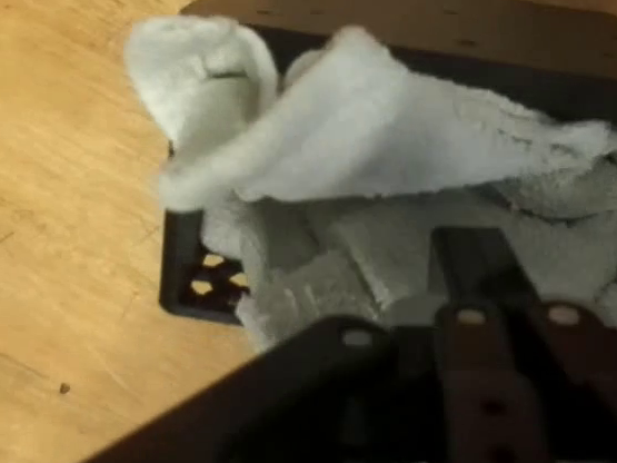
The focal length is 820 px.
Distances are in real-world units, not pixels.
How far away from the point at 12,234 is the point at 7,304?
0.116ft

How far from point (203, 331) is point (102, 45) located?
13.2 cm

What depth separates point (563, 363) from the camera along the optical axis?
0.380 feet

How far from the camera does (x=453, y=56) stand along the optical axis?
17.8 centimetres

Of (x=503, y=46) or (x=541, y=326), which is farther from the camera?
(x=503, y=46)

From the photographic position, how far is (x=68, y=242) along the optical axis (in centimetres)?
35.8

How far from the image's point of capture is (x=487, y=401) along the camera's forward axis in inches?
3.92

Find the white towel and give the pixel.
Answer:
(375, 128)

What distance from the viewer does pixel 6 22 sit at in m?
0.321

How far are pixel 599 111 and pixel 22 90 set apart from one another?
23.9 centimetres

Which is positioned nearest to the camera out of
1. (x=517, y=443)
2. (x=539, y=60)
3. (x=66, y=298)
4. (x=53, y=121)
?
(x=517, y=443)

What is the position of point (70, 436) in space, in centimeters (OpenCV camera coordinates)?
(-11.3, 9.7, 39.9)

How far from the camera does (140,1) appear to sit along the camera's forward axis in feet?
1.025

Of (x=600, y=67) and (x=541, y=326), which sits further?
(x=600, y=67)

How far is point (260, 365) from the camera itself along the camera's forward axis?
115 mm

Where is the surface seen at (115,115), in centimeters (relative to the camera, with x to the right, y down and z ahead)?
(-7.9, -4.8, 33.3)

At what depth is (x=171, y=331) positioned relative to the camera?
37.1 cm

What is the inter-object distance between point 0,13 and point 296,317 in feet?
0.741
